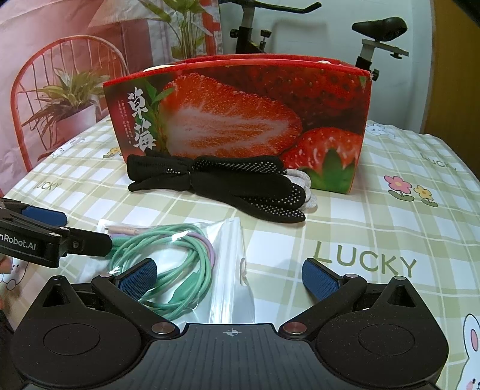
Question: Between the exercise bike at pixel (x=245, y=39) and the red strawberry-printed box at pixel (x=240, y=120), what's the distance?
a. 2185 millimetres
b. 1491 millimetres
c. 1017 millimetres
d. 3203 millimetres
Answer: c

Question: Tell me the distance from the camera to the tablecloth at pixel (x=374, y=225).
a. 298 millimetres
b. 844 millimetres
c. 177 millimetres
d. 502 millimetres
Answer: c

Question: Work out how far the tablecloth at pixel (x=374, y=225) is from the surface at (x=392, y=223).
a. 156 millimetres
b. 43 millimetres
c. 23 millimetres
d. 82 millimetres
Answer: c

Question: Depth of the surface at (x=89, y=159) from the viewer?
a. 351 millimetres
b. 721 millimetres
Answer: a

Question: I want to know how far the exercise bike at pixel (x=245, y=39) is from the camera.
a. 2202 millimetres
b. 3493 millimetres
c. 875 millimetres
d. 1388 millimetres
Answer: c

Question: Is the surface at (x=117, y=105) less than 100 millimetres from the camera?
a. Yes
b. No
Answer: b

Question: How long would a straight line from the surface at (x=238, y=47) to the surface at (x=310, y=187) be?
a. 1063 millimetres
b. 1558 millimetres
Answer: a

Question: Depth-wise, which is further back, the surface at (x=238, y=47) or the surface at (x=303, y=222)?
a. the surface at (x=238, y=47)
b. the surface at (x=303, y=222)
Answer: a

